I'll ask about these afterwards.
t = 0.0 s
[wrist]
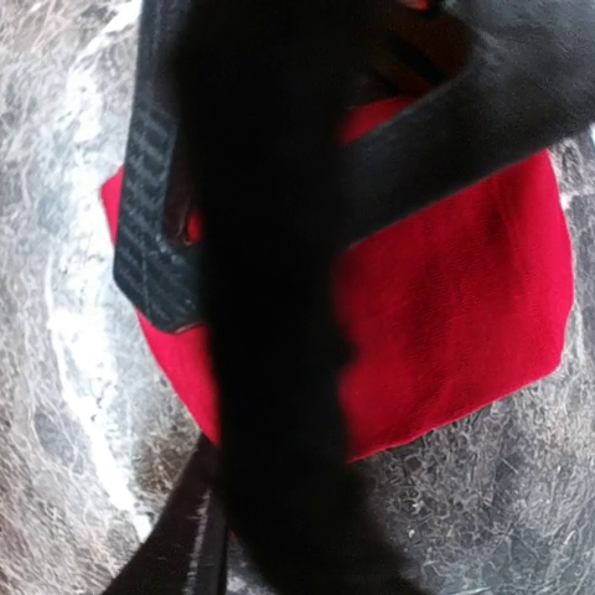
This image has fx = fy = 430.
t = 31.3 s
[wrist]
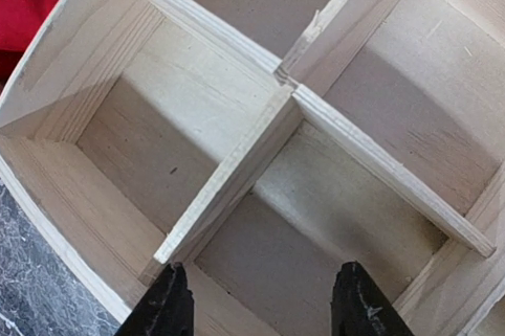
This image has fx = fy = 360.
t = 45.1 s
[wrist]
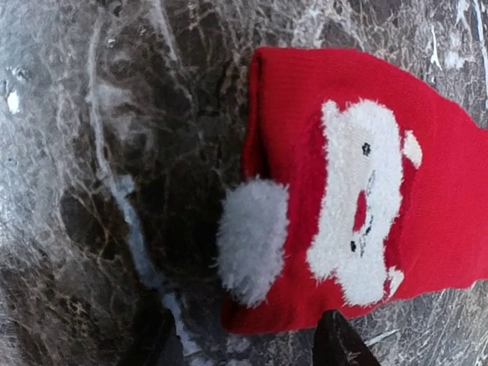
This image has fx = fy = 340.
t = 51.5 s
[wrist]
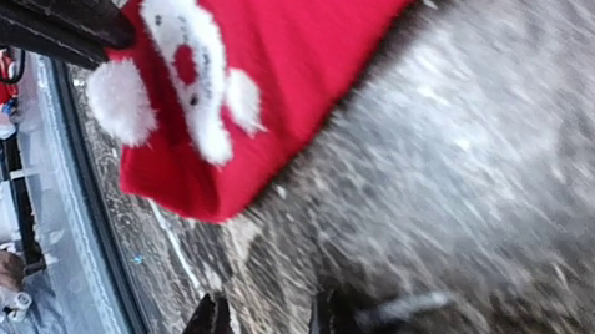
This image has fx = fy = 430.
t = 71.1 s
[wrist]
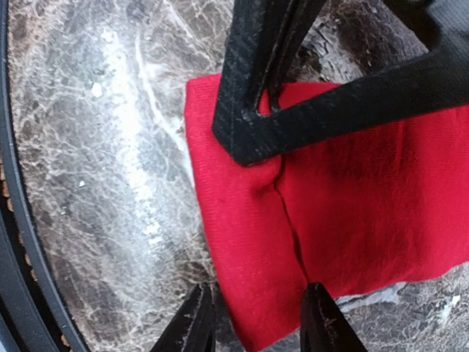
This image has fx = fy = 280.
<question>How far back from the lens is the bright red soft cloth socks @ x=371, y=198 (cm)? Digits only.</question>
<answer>9.1</answer>
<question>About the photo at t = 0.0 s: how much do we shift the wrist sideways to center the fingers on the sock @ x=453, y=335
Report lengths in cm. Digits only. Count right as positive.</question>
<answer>4.7</answer>
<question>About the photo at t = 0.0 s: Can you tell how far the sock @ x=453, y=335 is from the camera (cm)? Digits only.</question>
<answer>9.5</answer>
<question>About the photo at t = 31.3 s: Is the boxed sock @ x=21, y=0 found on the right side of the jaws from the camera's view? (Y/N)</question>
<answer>N</answer>
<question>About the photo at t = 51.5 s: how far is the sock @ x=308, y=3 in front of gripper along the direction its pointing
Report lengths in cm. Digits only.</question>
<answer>2.4</answer>
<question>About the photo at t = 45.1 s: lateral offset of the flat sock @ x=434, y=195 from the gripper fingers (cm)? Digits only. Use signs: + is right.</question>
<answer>6.9</answer>
